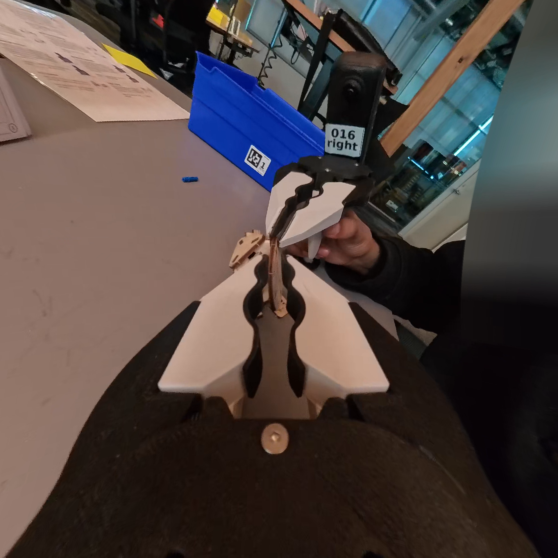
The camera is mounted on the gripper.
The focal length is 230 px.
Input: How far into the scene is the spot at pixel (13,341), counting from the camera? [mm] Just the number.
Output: 121
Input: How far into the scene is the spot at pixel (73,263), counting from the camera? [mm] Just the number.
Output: 161
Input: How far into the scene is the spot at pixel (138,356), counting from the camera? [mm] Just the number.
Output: 72
